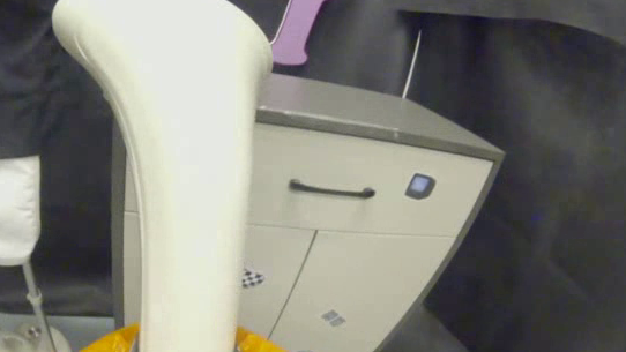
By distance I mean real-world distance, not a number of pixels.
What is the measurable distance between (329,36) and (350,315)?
781 millimetres

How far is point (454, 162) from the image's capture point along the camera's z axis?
1.666 feet

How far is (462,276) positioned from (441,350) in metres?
0.27

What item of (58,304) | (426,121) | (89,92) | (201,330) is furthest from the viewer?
(58,304)

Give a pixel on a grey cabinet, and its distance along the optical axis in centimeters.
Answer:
(366, 209), 50.3 centimeters

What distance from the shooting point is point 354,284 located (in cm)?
57.3

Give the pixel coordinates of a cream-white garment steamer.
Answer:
(180, 196)

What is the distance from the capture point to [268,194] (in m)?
0.45

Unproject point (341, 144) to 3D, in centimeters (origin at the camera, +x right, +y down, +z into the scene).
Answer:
(3.5, -4.2, 44.5)

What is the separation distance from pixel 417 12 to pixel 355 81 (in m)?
0.30

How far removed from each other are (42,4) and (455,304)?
1058 millimetres

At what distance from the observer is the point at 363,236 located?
1.722ft

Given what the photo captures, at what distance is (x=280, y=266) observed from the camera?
0.52 metres

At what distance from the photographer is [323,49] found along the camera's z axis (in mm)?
968

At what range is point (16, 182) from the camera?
0.36m

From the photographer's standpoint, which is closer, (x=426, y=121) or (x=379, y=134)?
(x=379, y=134)

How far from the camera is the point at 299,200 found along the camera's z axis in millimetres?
469

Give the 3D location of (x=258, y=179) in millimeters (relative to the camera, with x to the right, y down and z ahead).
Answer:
(-65, 5, 439)

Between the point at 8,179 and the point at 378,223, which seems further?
the point at 378,223
